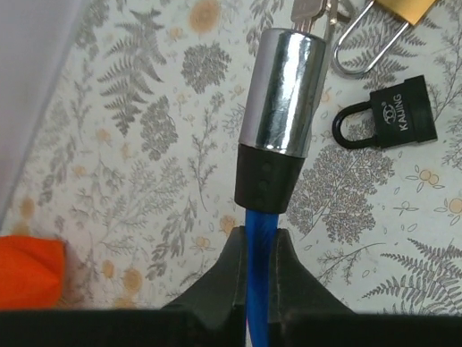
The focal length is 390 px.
Looking at this photo directly, which side of the picture is the black padlock on, right or left?
right
If the camera pans left, does the black padlock leave the frame later or earlier than whatever is at the centre right now?
earlier
